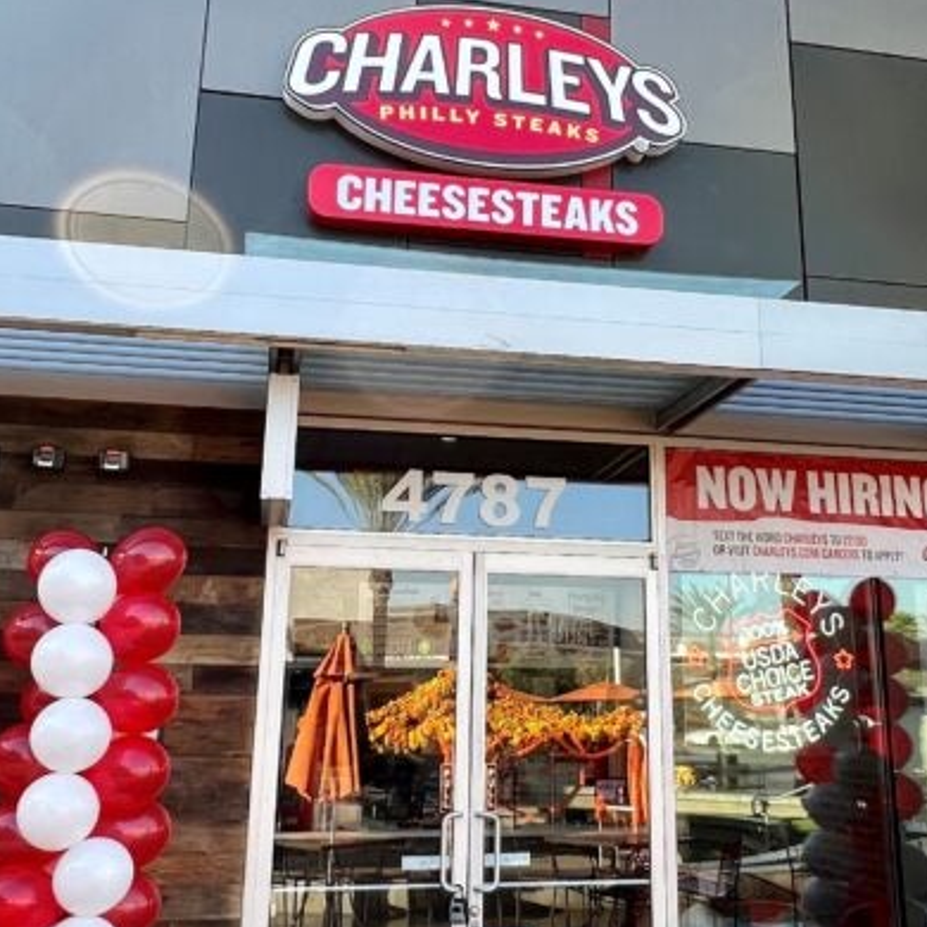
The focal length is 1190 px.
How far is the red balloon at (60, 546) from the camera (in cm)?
437.5
